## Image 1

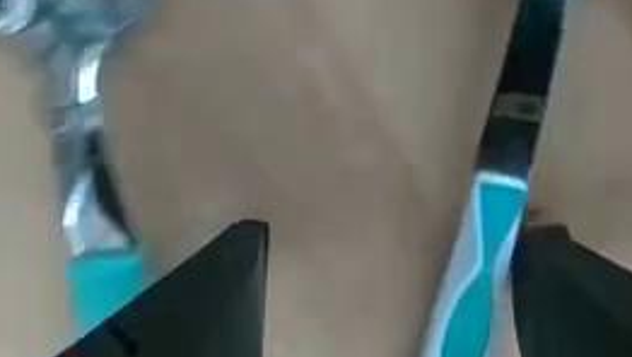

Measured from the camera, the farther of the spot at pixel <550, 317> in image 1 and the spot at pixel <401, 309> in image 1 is the spot at pixel <401, 309> in image 1.
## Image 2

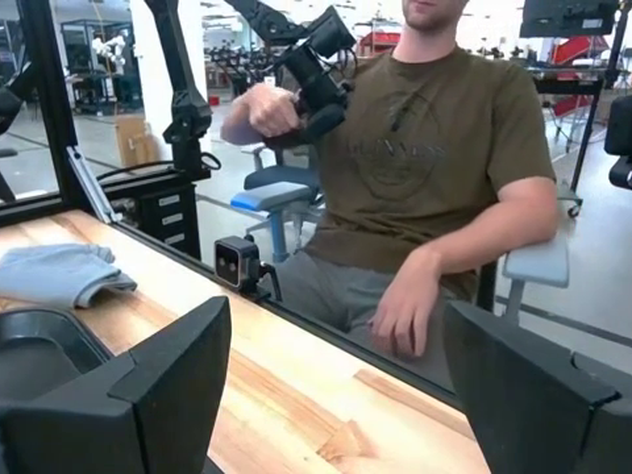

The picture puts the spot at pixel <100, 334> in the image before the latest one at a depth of 74mm.
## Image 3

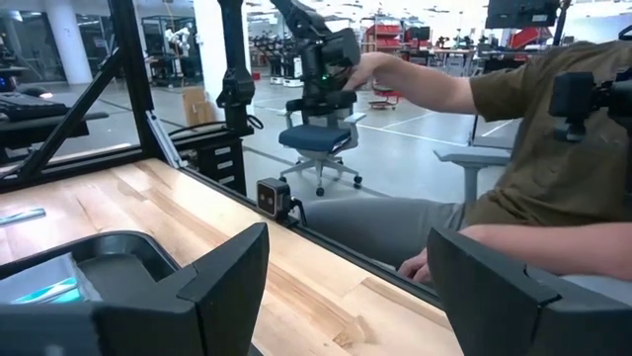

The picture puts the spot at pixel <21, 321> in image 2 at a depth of 377mm.
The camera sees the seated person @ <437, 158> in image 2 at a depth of 663mm.
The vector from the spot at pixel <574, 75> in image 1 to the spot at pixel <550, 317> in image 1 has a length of 29mm.
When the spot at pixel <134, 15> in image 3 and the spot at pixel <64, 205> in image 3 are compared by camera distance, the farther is the spot at pixel <134, 15> in image 3.
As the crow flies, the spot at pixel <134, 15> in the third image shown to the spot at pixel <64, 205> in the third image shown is 402mm.
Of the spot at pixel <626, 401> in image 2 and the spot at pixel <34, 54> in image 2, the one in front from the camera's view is the spot at pixel <626, 401> in image 2.
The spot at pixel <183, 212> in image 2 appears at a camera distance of 906mm.
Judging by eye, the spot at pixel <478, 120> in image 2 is 642mm from the camera.
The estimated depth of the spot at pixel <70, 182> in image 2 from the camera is 713mm.
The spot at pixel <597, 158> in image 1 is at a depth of 97mm.
